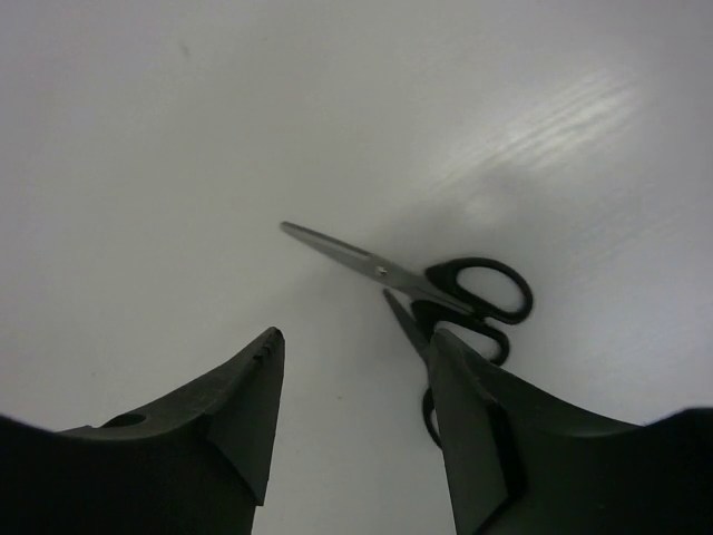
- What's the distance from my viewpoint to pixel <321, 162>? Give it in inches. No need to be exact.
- 10 inches
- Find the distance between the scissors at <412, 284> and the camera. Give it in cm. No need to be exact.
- 26 centimetres
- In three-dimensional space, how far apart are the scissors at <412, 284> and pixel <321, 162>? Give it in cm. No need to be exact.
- 9 centimetres
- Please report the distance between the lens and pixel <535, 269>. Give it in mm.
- 237 millimetres
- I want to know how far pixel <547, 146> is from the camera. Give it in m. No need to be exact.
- 0.22 metres
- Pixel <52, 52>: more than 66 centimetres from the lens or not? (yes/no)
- No
